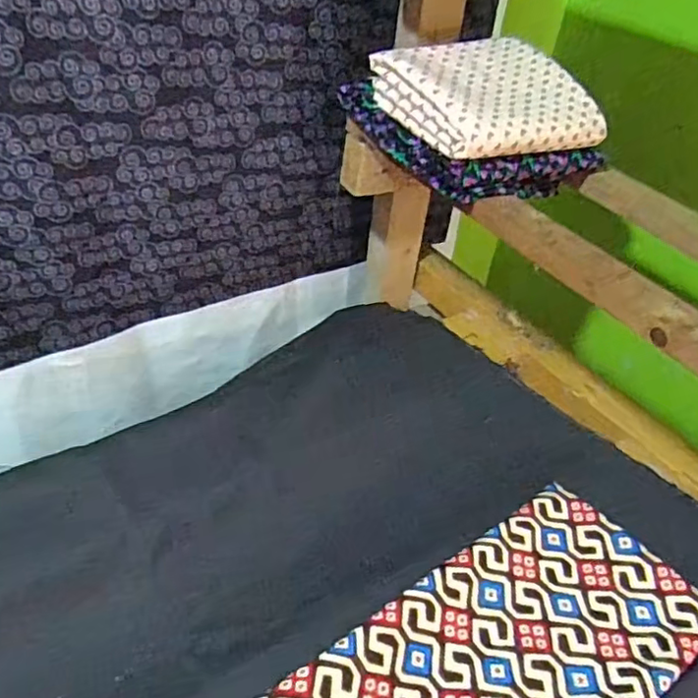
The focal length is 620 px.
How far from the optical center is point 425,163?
1.770 feet

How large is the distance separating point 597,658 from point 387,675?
15.2cm

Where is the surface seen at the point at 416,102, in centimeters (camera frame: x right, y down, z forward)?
(5.8, -21.1, 53.4)

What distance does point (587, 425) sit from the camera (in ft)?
2.12

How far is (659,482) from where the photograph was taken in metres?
0.56

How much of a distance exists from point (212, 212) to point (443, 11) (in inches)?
12.52

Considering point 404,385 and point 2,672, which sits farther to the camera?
point 404,385

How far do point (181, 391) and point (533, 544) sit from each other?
0.48 meters

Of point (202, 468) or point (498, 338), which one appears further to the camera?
point (498, 338)

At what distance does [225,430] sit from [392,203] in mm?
343

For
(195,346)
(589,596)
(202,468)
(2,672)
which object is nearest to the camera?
(2,672)

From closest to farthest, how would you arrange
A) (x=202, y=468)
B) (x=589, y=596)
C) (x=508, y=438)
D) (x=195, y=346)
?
(x=589, y=596), (x=202, y=468), (x=508, y=438), (x=195, y=346)

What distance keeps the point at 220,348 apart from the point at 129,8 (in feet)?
1.33

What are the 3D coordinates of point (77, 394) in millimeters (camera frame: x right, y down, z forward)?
(-317, 53, 725)

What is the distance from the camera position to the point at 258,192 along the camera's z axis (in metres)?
0.72

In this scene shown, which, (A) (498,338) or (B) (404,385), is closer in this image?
(B) (404,385)

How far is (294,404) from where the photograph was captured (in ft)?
1.99

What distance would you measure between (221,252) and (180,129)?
0.515ft

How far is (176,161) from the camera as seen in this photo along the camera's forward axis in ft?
2.10

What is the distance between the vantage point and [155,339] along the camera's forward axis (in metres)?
0.75

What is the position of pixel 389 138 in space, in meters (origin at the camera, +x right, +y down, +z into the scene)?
(0.037, -0.193, 0.570)

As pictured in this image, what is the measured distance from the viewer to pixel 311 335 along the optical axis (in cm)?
68.2

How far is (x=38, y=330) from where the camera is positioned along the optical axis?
0.65m
